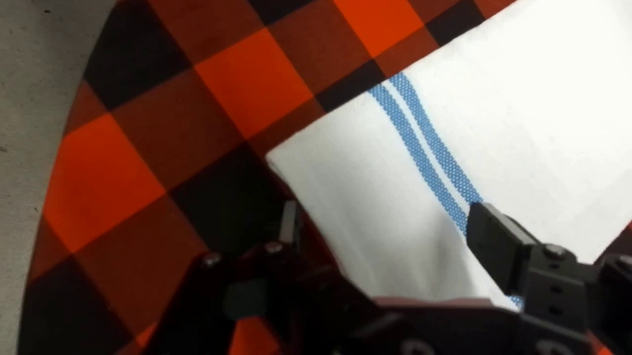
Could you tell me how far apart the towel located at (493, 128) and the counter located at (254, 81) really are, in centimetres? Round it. Approximately 13 centimetres.
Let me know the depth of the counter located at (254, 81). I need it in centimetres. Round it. The counter located at (254, 81) sits about 17 centimetres away.
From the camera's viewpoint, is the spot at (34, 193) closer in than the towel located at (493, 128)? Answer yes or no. No.
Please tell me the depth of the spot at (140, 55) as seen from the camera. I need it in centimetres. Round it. Maybe 16 centimetres.
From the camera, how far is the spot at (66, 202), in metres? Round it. I'd estimate 0.14 metres.
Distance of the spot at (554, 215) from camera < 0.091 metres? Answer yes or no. No.
